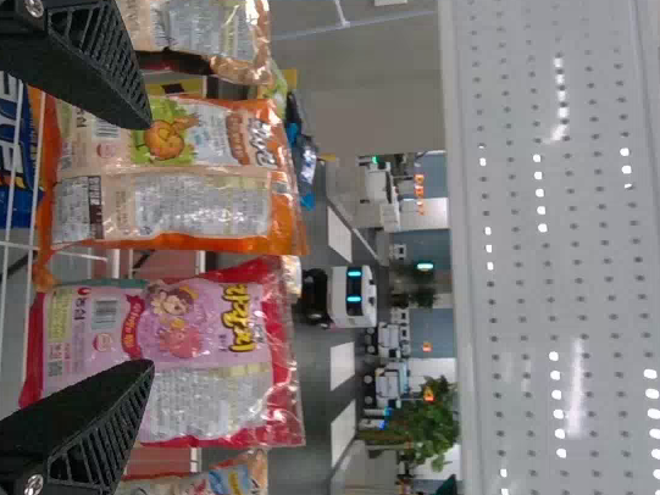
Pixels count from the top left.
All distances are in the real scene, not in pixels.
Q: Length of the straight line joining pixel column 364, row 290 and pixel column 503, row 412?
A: 453.0 cm.
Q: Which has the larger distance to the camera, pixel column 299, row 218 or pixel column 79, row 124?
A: Pixel column 299, row 218.
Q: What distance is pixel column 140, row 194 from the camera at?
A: 39.7 cm.
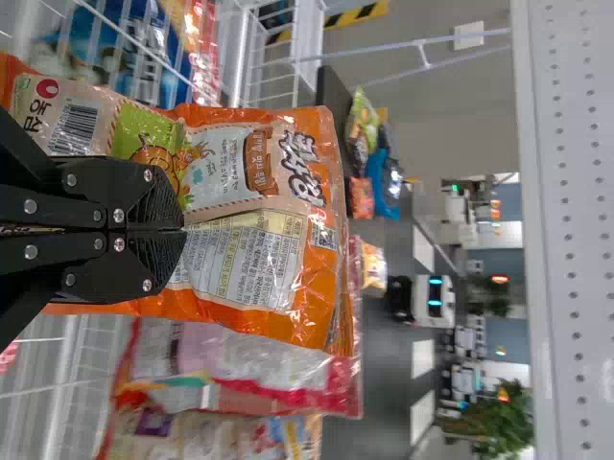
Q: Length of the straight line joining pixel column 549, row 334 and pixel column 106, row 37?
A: 56.4 cm.
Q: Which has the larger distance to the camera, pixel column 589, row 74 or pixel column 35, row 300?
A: Pixel column 589, row 74.
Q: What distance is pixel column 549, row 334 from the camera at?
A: 30.2 cm.
